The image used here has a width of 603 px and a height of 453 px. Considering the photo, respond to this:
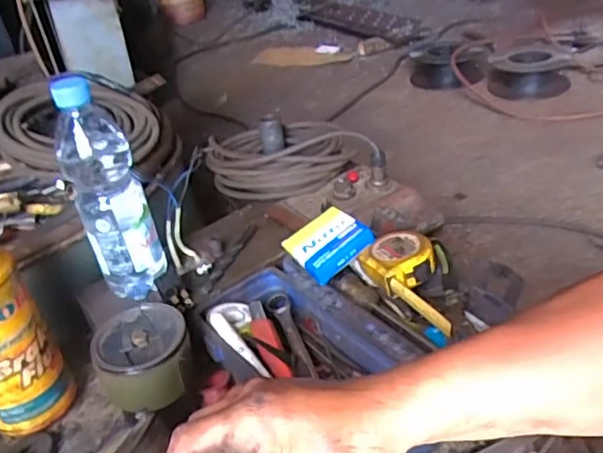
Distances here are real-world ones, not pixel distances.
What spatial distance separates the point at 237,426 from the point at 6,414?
37.7 centimetres

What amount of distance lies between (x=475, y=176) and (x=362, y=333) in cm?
99.6

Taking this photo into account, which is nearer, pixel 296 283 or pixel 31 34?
pixel 296 283

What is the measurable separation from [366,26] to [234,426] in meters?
2.33

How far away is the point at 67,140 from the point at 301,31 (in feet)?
7.13

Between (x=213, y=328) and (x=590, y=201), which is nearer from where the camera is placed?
(x=213, y=328)

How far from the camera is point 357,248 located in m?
0.65

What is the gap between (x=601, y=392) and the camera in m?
0.34

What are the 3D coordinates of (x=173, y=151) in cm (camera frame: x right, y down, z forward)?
(-17.3, -10.2, 83.0)

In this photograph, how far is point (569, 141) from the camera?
155.9 centimetres

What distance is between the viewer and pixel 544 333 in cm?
35.8

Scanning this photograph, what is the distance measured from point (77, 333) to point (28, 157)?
23.2 cm

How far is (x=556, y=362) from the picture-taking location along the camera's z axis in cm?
34.6

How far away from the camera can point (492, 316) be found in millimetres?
599

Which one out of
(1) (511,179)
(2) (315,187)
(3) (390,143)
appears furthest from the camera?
(3) (390,143)

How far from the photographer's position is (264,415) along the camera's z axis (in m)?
0.33

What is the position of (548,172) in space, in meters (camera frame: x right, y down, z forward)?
(0.612, -0.134, 1.461)

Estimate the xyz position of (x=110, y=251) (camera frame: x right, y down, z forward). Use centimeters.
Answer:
(-19.3, 2.6, 62.5)

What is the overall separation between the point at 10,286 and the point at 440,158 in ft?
3.95

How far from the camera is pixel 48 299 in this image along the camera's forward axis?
0.75 metres

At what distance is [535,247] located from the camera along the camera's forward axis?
1.21m

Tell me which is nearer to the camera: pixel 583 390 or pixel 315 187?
pixel 583 390

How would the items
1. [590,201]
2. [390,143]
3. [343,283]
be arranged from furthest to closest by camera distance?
[390,143] > [590,201] > [343,283]
